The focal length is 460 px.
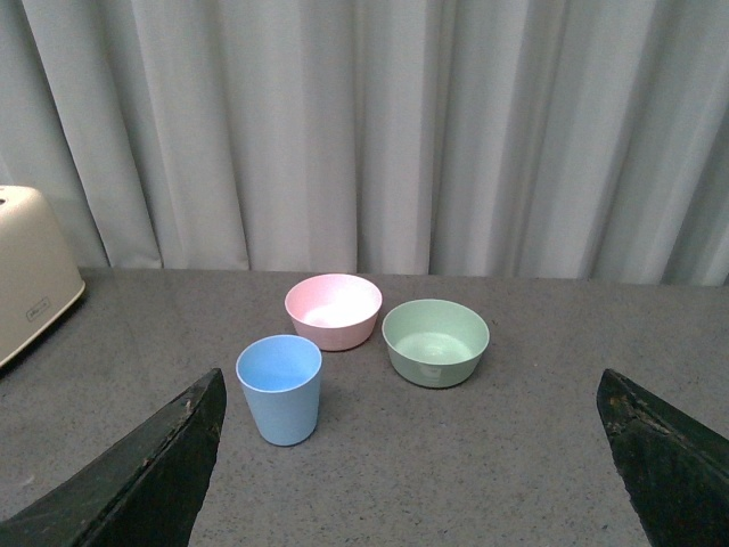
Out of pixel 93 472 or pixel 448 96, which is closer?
pixel 93 472

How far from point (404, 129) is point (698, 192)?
43.7 centimetres

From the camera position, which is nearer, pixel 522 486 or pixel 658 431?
pixel 658 431

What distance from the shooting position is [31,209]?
53.6 centimetres

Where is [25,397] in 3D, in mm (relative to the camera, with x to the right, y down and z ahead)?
(-365, 127, 482)

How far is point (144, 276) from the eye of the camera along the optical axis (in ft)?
2.267

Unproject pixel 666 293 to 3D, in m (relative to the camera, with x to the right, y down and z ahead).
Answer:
(0.437, 0.021, 0.651)

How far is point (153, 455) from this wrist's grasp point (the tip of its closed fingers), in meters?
0.051

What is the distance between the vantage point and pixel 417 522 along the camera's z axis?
1.181 ft

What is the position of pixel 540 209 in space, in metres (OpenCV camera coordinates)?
(0.267, -0.106, 0.689)

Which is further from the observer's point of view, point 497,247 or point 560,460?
point 497,247

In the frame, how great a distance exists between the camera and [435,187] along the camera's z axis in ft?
2.174

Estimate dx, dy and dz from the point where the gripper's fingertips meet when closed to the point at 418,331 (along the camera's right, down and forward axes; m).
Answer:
(0.057, 0.041, 0.455)

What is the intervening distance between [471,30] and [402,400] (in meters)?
0.456

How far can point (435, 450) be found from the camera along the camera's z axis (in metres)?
0.419

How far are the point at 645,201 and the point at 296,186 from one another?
1.663 ft

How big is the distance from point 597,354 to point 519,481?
0.720ft

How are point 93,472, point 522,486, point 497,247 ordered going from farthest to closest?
point 497,247 → point 522,486 → point 93,472

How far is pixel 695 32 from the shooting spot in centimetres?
54.4

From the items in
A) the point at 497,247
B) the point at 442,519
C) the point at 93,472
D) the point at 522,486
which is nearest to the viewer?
the point at 93,472

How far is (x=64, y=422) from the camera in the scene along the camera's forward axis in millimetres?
452

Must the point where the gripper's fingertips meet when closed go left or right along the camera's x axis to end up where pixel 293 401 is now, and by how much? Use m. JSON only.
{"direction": "left", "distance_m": 0.069}

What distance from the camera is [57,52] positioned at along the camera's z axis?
1.744 feet

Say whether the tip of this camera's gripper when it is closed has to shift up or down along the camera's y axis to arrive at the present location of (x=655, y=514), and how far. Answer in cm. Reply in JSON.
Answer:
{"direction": "down", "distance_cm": 2.1}

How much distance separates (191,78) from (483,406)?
511 mm

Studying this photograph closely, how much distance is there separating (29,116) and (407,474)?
633 millimetres

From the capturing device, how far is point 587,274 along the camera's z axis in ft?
2.352
